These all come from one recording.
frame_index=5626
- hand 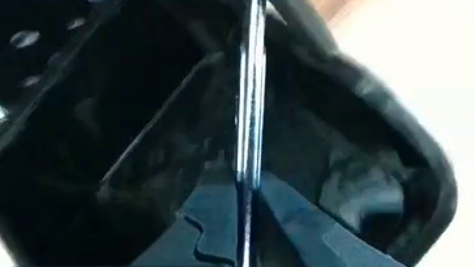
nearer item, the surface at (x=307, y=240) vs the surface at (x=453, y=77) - the surface at (x=307, y=240)
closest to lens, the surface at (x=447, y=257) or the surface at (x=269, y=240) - the surface at (x=269, y=240)
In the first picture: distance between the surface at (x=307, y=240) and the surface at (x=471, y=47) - 168 mm
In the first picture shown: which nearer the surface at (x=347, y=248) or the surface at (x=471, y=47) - the surface at (x=347, y=248)
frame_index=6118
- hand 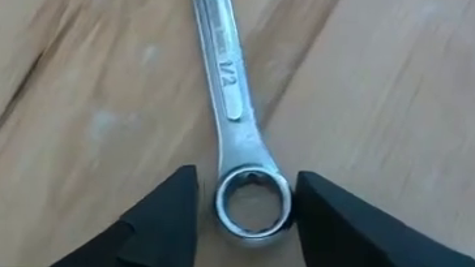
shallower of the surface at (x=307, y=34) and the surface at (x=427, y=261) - the surface at (x=427, y=261)
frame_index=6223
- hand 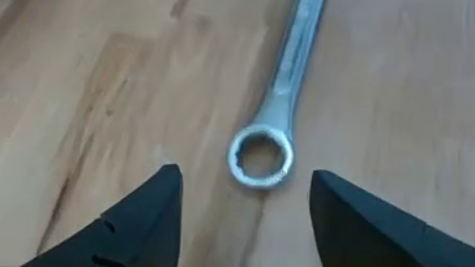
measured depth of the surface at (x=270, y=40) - 164 mm
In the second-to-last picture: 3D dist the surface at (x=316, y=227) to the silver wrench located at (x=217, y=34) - 64 mm
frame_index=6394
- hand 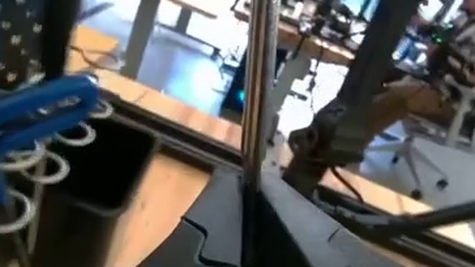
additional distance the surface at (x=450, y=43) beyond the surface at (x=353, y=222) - 1366 mm
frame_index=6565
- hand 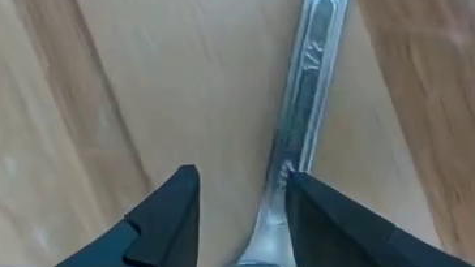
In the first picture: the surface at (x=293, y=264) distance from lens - 67 mm
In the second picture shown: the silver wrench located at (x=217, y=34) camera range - 124 mm
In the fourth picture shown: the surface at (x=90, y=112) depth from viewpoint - 189 mm
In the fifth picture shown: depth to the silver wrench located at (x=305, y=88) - 110 mm
